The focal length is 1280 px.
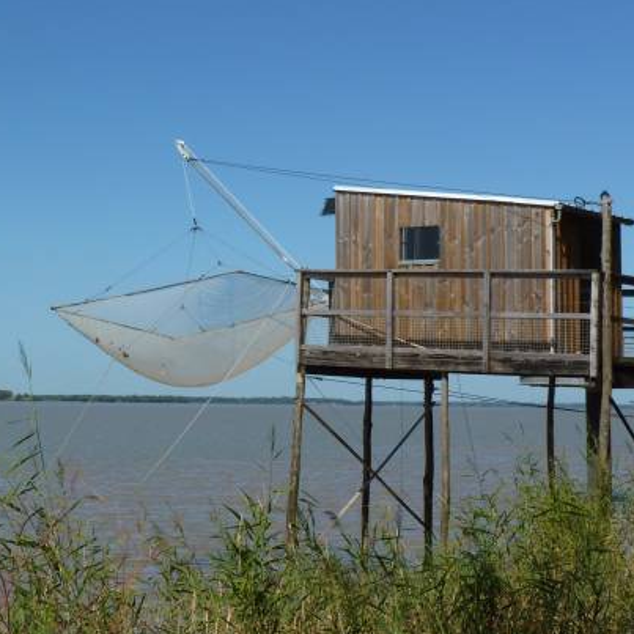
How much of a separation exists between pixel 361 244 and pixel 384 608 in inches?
563

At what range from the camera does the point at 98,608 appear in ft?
20.0

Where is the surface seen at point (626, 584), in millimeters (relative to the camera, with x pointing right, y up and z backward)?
(2522, -2175, -10612)

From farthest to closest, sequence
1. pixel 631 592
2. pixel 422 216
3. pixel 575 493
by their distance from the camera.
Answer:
pixel 422 216, pixel 575 493, pixel 631 592

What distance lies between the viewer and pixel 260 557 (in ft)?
23.2

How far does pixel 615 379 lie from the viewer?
1920 centimetres

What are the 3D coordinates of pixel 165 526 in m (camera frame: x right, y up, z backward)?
(-4.00, -5.53, -34.04)

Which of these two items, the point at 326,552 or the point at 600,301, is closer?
the point at 326,552

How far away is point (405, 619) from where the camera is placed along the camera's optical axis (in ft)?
25.0

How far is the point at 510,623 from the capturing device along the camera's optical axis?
7.55 m

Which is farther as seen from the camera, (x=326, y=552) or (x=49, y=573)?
(x=326, y=552)

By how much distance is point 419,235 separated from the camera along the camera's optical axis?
69.5 feet

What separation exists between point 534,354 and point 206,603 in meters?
12.2

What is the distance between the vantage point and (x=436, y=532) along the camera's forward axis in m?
28.8

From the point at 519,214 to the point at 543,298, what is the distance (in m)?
1.39

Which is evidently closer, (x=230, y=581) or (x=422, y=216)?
(x=230, y=581)

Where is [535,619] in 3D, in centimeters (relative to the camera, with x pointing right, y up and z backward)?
(130, -179, -774)

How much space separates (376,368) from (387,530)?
34.5 feet

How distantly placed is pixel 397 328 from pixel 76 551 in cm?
1435

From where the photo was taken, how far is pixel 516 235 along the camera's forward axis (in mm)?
20537

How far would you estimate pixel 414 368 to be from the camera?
63.2ft

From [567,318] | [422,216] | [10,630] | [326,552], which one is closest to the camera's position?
[10,630]

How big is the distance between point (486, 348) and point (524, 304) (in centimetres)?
210
